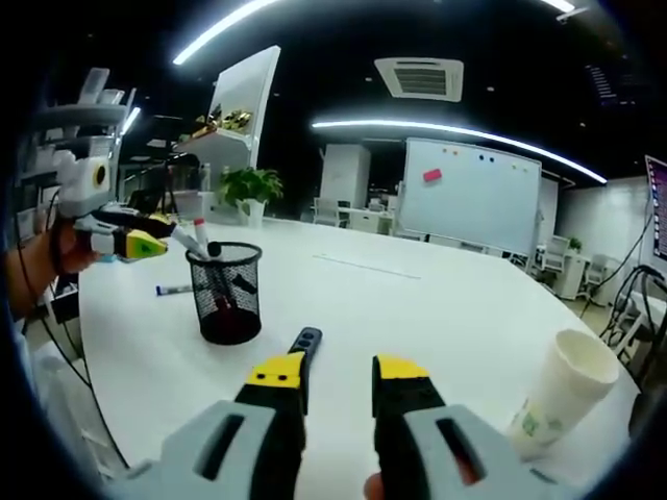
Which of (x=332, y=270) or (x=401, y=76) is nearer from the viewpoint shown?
(x=332, y=270)

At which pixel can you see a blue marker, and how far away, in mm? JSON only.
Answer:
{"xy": [172, 291], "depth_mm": 273}

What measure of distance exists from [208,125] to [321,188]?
5.204 metres

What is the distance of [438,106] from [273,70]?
2.714 m

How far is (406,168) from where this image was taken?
123.8 cm

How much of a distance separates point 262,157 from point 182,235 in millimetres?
4866

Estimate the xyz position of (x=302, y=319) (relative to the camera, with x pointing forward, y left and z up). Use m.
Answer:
(0.284, 0.054, -0.093)

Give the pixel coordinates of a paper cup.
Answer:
(561,391)

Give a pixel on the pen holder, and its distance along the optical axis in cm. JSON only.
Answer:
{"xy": [227, 294], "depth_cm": 19.1}

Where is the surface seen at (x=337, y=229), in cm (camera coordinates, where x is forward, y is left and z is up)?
(117.1, 3.0, 11.2)

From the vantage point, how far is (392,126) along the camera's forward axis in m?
4.367

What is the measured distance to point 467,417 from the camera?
45 millimetres

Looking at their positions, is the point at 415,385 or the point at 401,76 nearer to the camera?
the point at 415,385

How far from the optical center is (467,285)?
0.478m

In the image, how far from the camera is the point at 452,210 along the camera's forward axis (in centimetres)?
115.5

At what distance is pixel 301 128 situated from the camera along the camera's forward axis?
4.467m

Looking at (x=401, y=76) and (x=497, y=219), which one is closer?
(x=497, y=219)

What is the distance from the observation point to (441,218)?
1193 mm

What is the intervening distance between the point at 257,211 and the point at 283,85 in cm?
284.4

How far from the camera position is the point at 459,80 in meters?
1.623
